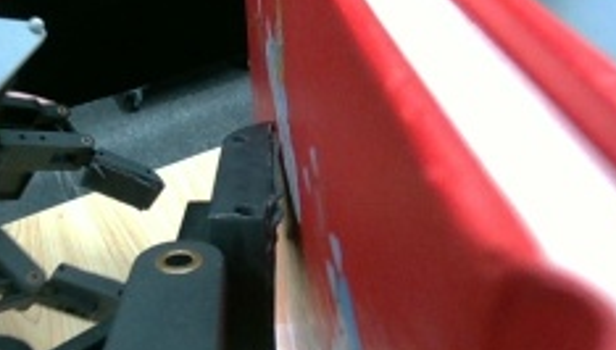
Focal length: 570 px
Query: Give me the range from the camera to pixel (209, 14).
Result: 4.9 ft
Query: Estimate depth: pixel (204, 109).
Result: 5.4 ft
Query: Which is closer to where the photo was taken from, pixel (98, 19) or pixel (251, 235)?
Result: Pixel (251, 235)
Query: So which is further, pixel (140, 317) or pixel (9, 85)?
Result: Pixel (9, 85)
Query: What's the distance from my viewpoint to pixel (198, 132)?
Result: 5.1 ft
